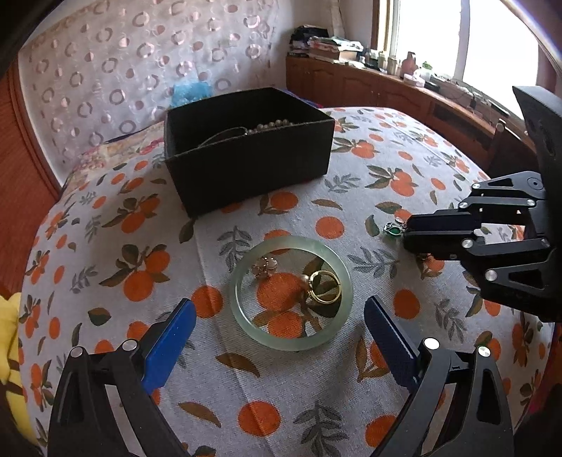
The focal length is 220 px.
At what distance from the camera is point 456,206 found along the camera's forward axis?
0.173 metres

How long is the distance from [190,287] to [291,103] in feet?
0.631

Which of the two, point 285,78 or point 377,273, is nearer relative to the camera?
point 377,273

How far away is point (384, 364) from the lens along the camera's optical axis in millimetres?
96

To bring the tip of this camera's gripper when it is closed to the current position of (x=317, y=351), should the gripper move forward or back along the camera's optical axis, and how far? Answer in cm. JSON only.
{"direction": "back", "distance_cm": 2.7}

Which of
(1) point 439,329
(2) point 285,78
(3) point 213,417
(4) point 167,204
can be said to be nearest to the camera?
(3) point 213,417

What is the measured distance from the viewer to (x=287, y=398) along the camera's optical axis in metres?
0.088

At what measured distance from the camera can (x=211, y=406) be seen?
8.3 centimetres

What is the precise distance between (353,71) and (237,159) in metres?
1.612

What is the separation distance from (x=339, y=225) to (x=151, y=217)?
15.4 centimetres

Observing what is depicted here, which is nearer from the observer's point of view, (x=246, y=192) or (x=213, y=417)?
(x=213, y=417)

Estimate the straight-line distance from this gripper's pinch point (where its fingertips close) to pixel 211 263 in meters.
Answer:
0.050

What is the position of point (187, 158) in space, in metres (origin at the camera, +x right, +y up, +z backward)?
(-0.058, 0.050, -0.119)

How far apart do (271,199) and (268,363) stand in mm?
120

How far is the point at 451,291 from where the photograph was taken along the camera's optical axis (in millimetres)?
119

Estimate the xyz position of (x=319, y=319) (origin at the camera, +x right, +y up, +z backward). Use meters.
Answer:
(0.021, -0.045, -0.114)

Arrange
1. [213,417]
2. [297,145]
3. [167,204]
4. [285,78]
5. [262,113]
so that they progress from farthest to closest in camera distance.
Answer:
1. [285,78]
2. [262,113]
3. [167,204]
4. [297,145]
5. [213,417]

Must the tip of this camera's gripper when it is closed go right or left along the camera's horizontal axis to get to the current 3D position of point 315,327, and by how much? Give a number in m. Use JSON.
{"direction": "right", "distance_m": 0.019}

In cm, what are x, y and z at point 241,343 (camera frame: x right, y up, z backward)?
(-2.1, -5.6, -10.6)

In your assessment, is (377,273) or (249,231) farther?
(249,231)

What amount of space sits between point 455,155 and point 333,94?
1.564 meters

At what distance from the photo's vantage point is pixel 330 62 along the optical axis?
1.240 metres

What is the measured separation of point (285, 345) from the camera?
0.105m

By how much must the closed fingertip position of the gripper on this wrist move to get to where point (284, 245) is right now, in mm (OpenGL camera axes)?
(3, 30, -11)

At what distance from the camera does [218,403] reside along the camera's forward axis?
0.085 metres

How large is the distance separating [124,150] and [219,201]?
1.154 metres

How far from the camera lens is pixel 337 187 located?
0.181 meters
